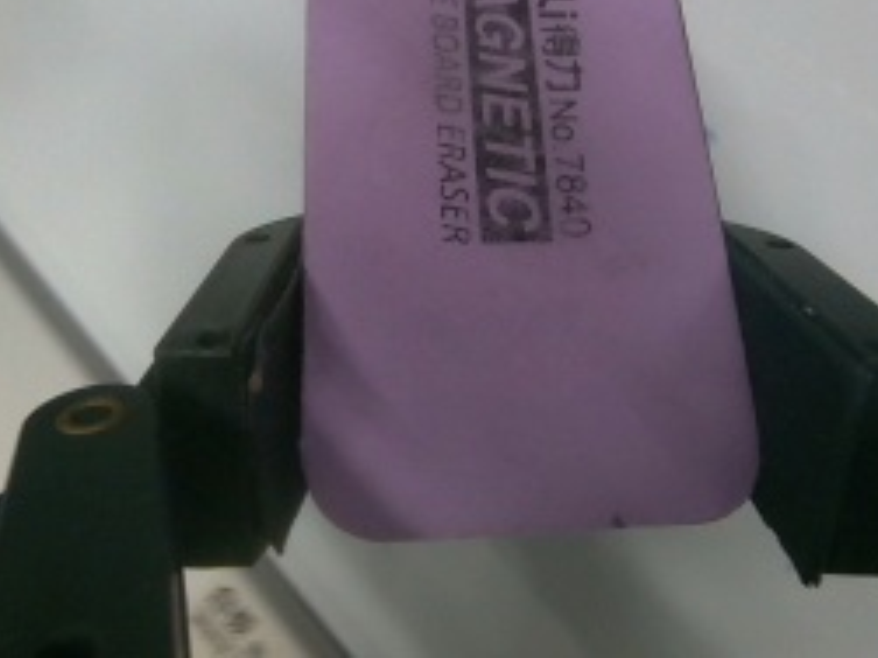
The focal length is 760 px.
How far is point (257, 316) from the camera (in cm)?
6.9
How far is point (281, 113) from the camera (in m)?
0.179
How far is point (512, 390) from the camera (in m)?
0.073
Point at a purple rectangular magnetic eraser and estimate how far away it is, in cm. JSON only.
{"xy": [529, 404], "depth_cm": 7.3}
